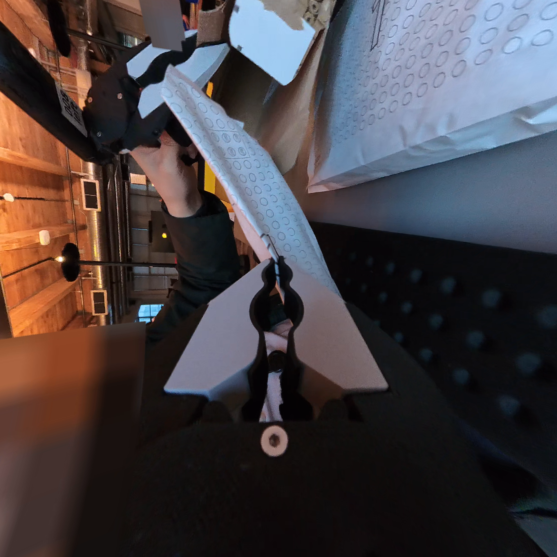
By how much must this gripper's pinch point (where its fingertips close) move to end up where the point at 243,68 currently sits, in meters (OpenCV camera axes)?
(-0.035, -0.205, 0.089)

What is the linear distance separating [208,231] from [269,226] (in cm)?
24.8

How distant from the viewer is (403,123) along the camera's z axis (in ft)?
0.455

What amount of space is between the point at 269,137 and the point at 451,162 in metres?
0.195

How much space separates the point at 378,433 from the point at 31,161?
589.5cm

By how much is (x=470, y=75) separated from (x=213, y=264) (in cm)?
35.9

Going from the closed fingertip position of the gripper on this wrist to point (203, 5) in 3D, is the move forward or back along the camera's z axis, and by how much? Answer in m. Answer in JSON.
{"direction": "forward", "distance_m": 1.951}

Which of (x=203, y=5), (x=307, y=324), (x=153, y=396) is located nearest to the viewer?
(x=153, y=396)

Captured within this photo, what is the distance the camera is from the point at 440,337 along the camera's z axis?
0.142 metres

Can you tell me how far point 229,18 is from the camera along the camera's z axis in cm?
19.0

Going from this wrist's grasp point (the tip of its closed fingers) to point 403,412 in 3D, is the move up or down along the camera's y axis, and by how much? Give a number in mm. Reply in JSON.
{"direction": "down", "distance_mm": 47}

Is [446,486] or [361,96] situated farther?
[361,96]

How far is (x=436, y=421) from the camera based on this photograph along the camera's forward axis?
0.057 m

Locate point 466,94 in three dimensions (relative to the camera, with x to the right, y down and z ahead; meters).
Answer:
(0.087, -0.086, 0.109)

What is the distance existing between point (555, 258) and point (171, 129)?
11.97 inches

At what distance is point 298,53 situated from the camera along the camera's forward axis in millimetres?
183

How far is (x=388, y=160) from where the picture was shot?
0.161m

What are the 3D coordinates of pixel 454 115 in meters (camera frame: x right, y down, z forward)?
(0.086, -0.080, 0.115)

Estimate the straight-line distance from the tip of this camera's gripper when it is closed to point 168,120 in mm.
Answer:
186

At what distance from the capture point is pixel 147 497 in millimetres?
43

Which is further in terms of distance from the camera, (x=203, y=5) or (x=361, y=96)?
(x=203, y=5)

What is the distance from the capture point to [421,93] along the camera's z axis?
0.126 m

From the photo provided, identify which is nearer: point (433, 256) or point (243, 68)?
point (433, 256)

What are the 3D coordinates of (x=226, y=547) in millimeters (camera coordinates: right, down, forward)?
(-8, 43, 38)

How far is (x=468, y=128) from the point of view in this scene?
11.2 cm

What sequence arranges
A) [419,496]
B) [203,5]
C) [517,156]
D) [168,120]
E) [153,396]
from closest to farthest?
[419,496] < [153,396] < [517,156] < [168,120] < [203,5]
